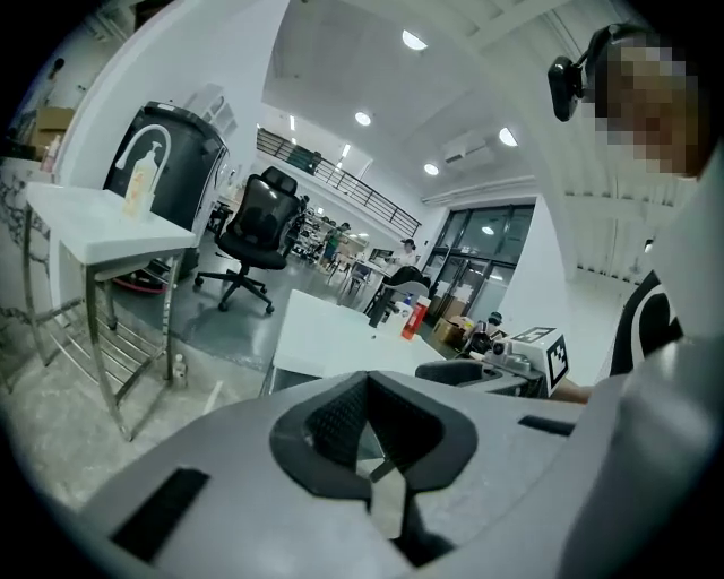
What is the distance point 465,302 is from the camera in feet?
14.628

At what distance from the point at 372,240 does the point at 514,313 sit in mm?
5211

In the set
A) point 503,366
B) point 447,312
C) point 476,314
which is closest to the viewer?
point 503,366

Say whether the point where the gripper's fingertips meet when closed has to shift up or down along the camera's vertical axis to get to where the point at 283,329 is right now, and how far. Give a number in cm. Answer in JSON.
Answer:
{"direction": "down", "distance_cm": 4.4}

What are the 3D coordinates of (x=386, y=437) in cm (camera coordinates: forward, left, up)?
(7.7, -1.3, -8.4)

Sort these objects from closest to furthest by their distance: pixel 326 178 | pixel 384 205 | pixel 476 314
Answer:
pixel 476 314, pixel 326 178, pixel 384 205

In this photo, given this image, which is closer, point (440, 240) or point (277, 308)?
point (277, 308)

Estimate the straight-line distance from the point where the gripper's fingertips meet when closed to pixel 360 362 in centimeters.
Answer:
31.2

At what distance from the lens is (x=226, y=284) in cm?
132.0

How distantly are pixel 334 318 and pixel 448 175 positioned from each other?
277.46 inches

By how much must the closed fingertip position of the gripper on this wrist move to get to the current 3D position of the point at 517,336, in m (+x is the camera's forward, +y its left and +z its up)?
(0.089, -0.221, -0.022)

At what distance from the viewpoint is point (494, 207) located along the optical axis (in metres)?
4.550

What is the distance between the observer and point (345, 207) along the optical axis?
591.3 cm

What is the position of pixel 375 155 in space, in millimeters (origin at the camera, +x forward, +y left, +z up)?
(5474, -425, 4879)

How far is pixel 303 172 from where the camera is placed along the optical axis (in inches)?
201.75

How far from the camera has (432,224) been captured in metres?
6.382

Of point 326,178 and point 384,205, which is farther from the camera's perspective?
point 384,205

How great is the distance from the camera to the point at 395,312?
2.125ft

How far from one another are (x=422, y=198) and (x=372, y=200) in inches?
90.40

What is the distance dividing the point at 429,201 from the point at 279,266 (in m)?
7.173

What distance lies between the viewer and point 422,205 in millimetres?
6781

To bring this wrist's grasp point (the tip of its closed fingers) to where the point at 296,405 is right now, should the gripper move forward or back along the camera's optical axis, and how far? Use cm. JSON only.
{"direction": "back", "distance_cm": 5.1}

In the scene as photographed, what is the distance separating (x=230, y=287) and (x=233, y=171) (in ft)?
11.427

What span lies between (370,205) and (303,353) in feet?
22.194

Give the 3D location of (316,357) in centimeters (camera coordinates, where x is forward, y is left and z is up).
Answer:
(32.4, 9.5, -14.5)

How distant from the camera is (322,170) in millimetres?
5497
